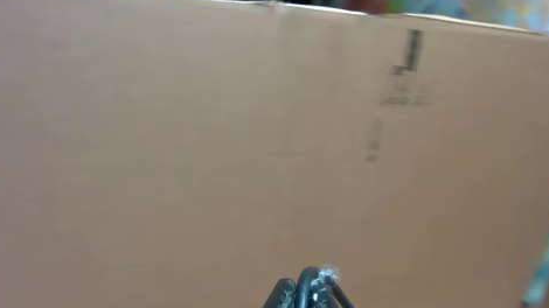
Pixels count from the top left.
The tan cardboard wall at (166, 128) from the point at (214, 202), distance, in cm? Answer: ~13.2 cm
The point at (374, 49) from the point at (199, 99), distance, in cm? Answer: ~28.1 cm
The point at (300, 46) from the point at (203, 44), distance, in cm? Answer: ~13.6 cm
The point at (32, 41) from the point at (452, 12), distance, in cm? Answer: ~134.5 cm
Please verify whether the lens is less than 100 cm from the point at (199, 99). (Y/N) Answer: Y
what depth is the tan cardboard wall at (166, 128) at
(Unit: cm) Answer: ~51.2 cm
